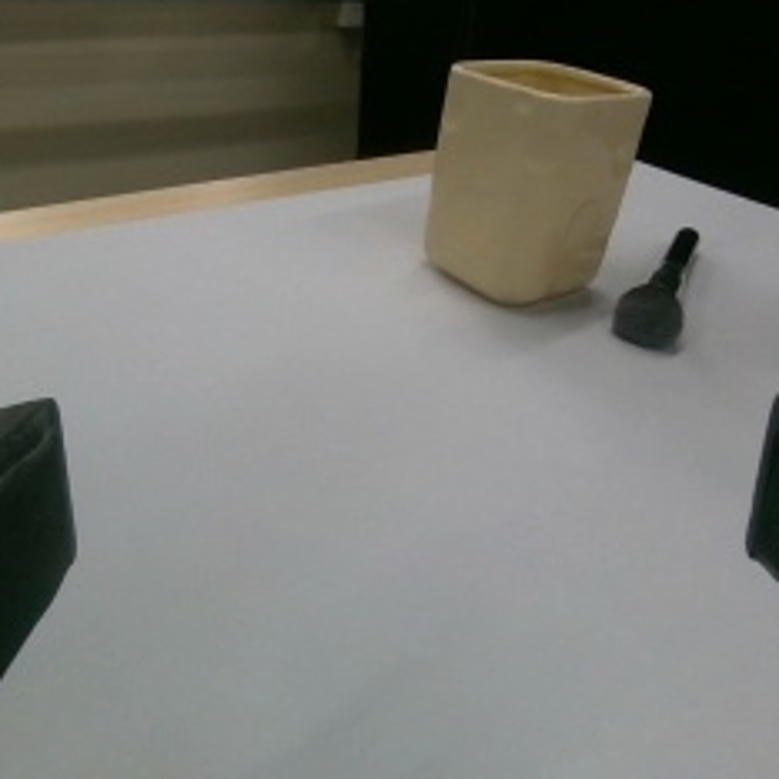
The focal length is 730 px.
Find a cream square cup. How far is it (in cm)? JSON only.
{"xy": [543, 118], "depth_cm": 32.7}
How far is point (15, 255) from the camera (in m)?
0.383
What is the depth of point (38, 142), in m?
1.422
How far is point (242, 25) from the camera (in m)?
1.534
